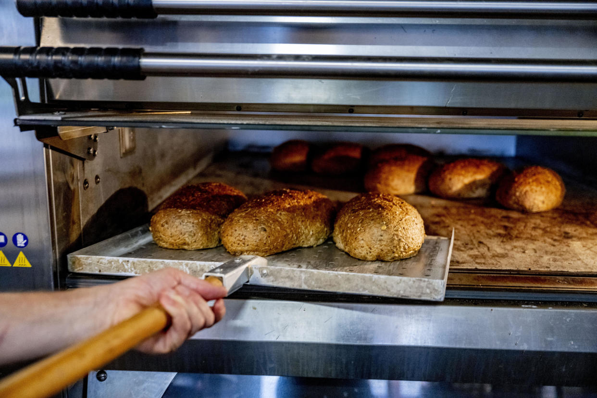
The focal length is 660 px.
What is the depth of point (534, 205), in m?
1.053
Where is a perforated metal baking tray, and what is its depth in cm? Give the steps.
Pixel: (283, 267)
Edge pixels: (71, 255), (447, 276)
Apparent size = √((447 - 71)² + (276 - 255)²) = 377 px
Physical size ≈ 44.1 cm
Distance = focal length · physical size / apparent size = 660 · 44.1 / 377 = 77.2 cm
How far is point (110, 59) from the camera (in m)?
0.629
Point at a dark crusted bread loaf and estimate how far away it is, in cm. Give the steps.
Pixel: (279, 222)
Edge pixels: (221, 235), (333, 209)
Apparent size = √((333 - 221)² + (235 - 209)²) = 115 px
Physical size ≈ 14.7 cm
Distance = focal length · physical size / apparent size = 660 · 14.7 / 115 = 84.4 cm
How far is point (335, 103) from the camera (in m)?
0.791
